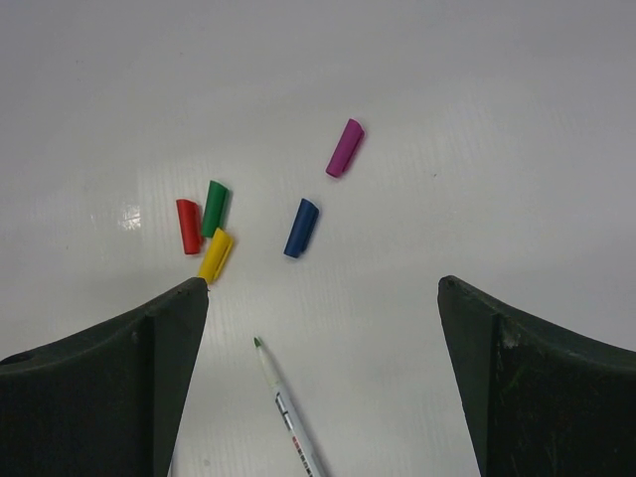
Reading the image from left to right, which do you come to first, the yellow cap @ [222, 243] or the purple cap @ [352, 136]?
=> the yellow cap
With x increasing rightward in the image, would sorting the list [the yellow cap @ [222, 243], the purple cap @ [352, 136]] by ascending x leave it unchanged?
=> yes
